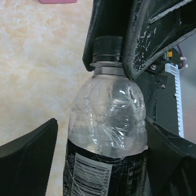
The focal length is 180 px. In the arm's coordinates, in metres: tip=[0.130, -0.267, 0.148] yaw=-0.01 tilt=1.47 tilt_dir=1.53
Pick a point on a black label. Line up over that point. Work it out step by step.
Black label: at (107, 173)
Going straight down, the gripper lands at: (99, 121)
Offset right in the picture ≈ -0.006 m (measured in the arm's xy plane; from this camera angle, the point appears right of the landing spot)
Offset up in the picture ≈ -0.048 m
Picture right, in the arm's axes = (cos(yaw), sin(yaw)) = (cos(-0.01), sin(-0.01)) = (1.000, -0.010)
Picture up, in the arm's axes = (-sin(yaw), cos(yaw)) = (0.010, 1.000)
Move = offset right × picture right + offset up × picture up = -0.006 × (1.000, -0.010) + (-0.048) × (0.010, 1.000) = (-0.006, -0.048) m
Target = tip + move = (0.130, -0.267) + (-0.006, -0.048) = (0.124, -0.315) m
Length of the move = √((-0.006)² + (-0.048)²) = 0.048 m
Lined up before moving (within 0.02 m)? 0.048 ≥ 0.02, so no
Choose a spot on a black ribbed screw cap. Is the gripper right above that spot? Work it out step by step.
Black ribbed screw cap: at (108, 45)
Going straight down, the gripper lands at: (99, 121)
Offset right in the picture ≈ -0.013 m (measured in the arm's xy plane; from this camera angle, the point appears right of the landing spot)
Offset up in the picture ≈ 0.022 m
Picture right, in the arm's axes = (cos(yaw), sin(yaw)) = (cos(-0.01), sin(-0.01)) = (1.000, -0.010)
Picture up, in the arm's axes = (-sin(yaw), cos(yaw)) = (0.010, 1.000)
Move = offset right × picture right + offset up × picture up = -0.013 × (1.000, -0.010) + 0.022 × (0.010, 1.000) = (-0.013, 0.022) m
Target = tip + move = (0.130, -0.267) + (-0.013, 0.022) = (0.117, -0.245) m
Length of the move = √((-0.013)² + 0.022²) = 0.026 m
Lined up (within 0.02 m)? 0.026 ≥ 0.02, so no
